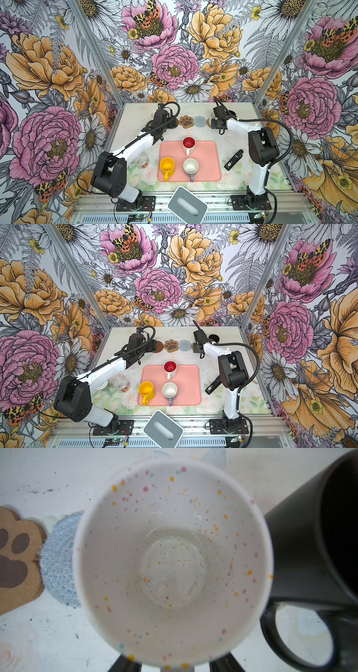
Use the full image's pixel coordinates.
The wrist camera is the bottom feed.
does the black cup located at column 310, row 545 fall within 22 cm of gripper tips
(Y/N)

Y

